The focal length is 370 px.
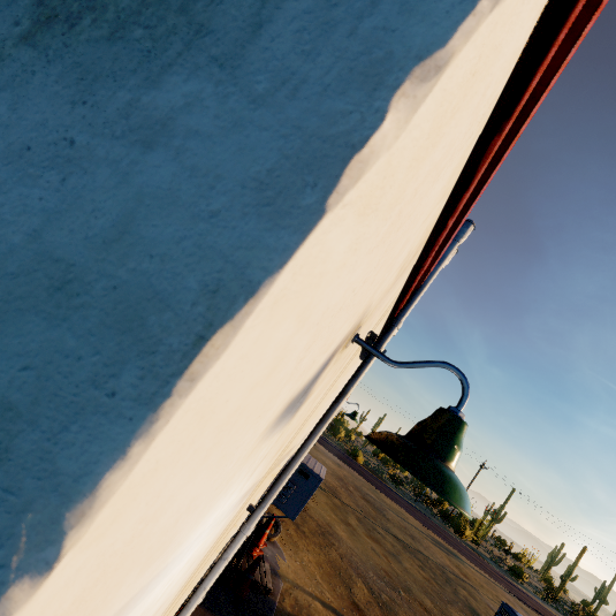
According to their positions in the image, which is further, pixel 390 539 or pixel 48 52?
pixel 390 539

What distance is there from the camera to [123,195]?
0.45 metres

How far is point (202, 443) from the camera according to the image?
55 cm

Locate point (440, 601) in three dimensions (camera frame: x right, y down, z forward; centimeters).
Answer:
(548, 1220, 1481)

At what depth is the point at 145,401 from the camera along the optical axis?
1.24 ft

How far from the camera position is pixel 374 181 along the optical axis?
50 centimetres

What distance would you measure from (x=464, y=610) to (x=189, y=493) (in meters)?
21.2

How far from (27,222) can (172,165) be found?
0.19 m

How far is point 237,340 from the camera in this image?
419 mm

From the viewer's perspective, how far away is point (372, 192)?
53cm

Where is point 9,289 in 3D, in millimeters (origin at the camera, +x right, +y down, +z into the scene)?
(-355, -21, 429)

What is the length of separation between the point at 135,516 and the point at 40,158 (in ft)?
1.61

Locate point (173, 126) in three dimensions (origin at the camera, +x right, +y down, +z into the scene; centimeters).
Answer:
(-17, -23, 47)

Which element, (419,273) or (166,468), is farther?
(419,273)

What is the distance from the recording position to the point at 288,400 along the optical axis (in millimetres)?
1074

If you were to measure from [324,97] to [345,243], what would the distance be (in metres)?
0.19

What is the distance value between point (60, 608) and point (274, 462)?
1884 mm

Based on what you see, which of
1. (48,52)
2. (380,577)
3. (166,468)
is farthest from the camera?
(380,577)

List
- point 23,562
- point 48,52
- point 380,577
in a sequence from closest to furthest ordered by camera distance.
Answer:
point 23,562 → point 48,52 → point 380,577

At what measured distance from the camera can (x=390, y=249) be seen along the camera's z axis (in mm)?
989

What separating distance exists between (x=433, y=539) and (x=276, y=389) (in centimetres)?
3196

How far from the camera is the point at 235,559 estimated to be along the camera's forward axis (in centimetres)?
715

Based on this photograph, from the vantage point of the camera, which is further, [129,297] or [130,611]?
[130,611]
